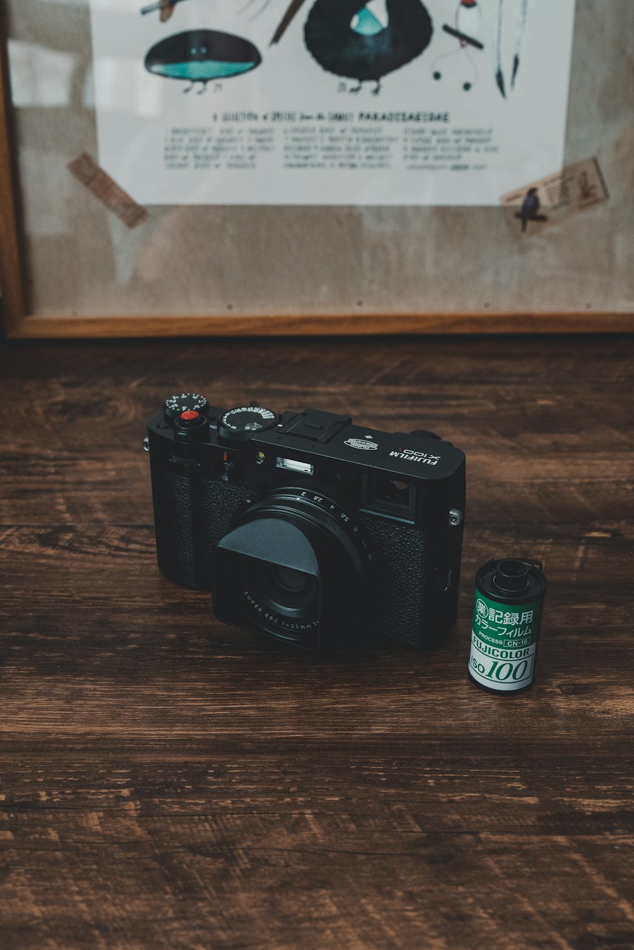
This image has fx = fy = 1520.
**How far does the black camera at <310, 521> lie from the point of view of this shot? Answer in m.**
0.530

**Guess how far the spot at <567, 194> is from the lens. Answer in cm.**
83.6

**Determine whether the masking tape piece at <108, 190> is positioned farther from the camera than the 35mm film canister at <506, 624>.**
Yes.

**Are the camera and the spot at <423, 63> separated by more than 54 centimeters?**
Yes.

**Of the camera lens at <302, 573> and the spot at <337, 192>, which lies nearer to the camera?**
camera lens at <302, 573>

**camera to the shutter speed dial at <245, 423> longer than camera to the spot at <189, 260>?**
No.

